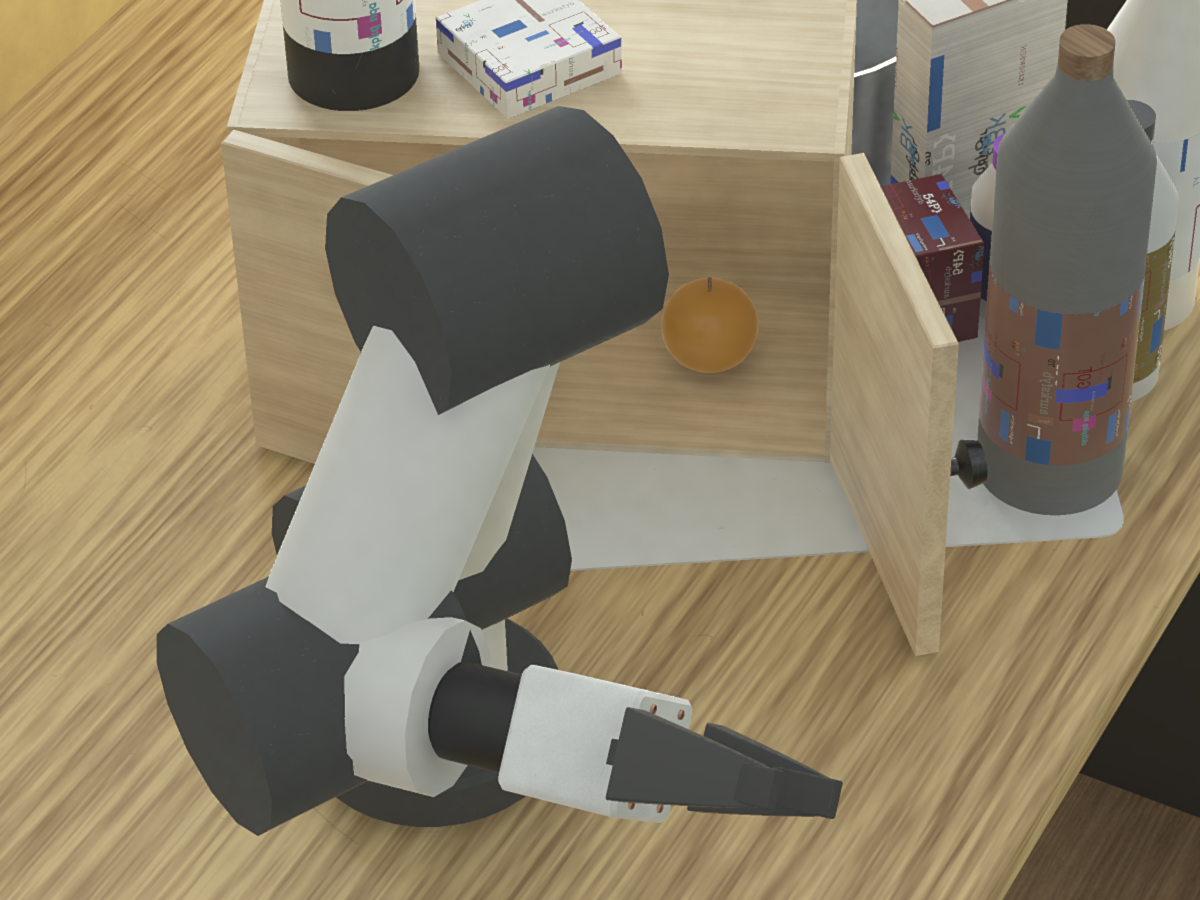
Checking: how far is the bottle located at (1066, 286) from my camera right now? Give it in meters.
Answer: The bottle located at (1066, 286) is at a depth of 1.94 meters.
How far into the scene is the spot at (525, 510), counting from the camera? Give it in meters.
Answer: Measured from the camera, the spot at (525, 510) is 1.81 meters away.
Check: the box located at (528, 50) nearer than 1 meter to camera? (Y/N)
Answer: N
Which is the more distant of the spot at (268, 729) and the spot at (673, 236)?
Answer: Between the spot at (268, 729) and the spot at (673, 236), the object deeper in the scene is the spot at (673, 236).
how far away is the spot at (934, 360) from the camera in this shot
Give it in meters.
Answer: Along the camera's viewing axis, the spot at (934, 360) is 1.82 meters out.
